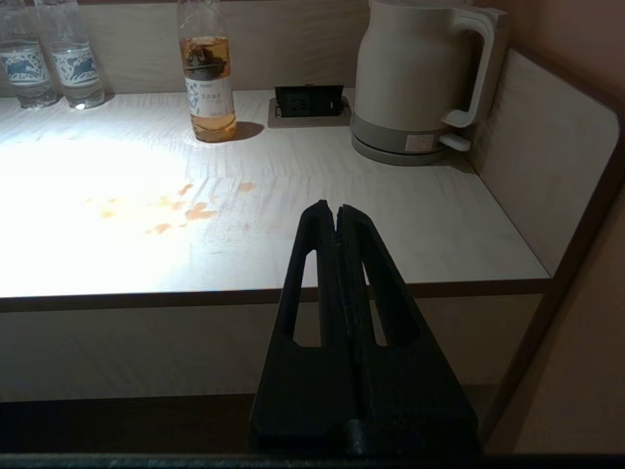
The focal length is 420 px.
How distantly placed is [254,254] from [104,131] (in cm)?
39.4

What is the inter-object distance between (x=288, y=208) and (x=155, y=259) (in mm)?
153

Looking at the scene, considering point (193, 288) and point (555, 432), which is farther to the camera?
point (555, 432)

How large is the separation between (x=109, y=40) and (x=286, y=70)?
12.03 inches

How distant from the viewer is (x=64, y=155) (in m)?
0.579

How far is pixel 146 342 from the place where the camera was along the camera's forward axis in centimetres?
40.7

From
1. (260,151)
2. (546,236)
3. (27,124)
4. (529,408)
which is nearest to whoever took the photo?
(546,236)

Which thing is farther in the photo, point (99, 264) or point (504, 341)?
point (504, 341)

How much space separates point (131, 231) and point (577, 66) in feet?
1.484

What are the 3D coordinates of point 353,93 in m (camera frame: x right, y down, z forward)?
(0.071, -0.251, 0.751)

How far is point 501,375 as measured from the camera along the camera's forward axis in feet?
1.583

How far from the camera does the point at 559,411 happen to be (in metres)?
0.427

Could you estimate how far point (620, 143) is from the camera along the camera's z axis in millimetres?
307

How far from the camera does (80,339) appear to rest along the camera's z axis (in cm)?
40.0

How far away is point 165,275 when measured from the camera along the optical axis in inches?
15.25

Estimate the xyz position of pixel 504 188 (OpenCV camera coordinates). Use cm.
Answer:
(20.8, -5.0, 45.8)

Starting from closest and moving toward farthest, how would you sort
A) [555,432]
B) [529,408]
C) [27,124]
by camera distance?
[555,432]
[529,408]
[27,124]

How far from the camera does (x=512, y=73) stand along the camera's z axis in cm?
43.0

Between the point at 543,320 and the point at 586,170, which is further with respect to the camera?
the point at 543,320

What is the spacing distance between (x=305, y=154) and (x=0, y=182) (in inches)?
15.38

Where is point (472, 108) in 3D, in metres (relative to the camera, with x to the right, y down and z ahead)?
(0.177, -0.140, 0.470)

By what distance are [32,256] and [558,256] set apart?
500 millimetres

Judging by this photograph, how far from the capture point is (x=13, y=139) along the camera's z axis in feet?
2.043
